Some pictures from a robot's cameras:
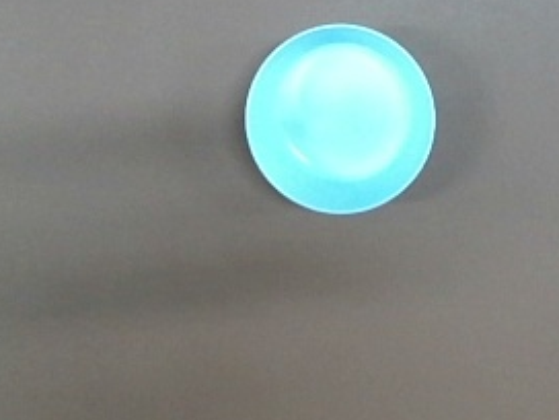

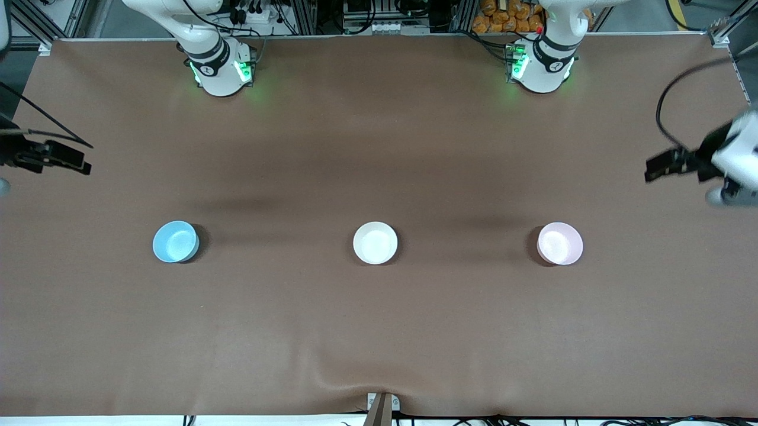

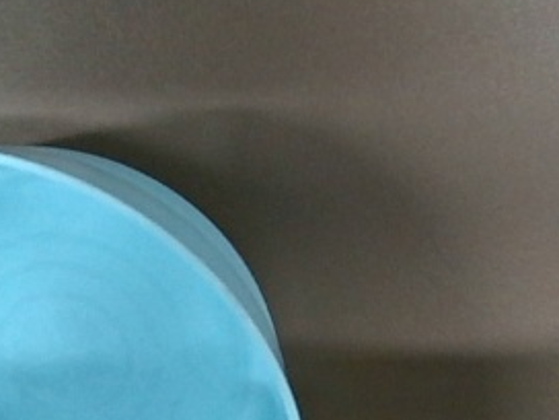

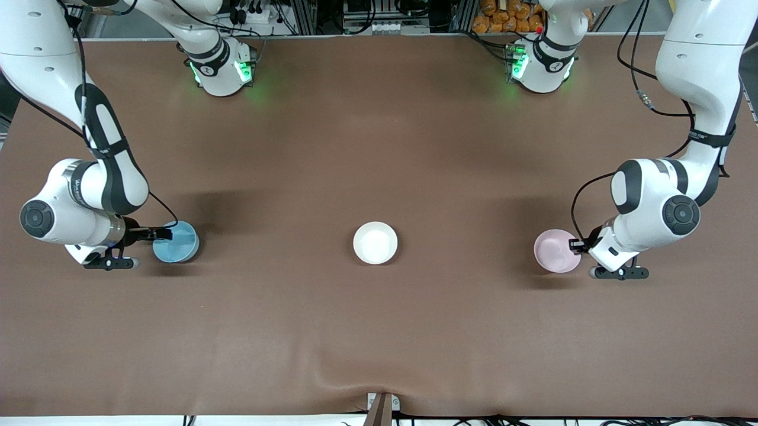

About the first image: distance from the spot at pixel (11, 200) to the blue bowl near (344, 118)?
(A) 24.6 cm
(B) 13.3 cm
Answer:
(A) 24.6 cm
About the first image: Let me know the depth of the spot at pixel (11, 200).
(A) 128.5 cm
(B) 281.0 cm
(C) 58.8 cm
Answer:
(C) 58.8 cm
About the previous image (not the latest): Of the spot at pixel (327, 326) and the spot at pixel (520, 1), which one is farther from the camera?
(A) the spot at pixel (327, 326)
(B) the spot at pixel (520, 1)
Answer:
(A) the spot at pixel (327, 326)
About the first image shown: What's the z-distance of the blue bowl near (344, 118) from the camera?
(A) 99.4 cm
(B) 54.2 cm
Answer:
(B) 54.2 cm
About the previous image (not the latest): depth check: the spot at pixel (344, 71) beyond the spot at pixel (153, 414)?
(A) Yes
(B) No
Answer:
(B) No
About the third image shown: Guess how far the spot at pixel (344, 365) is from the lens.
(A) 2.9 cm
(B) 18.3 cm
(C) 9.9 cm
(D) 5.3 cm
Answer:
(B) 18.3 cm
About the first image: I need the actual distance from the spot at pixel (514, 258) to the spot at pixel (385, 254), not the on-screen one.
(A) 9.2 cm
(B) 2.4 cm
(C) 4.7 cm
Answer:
(A) 9.2 cm
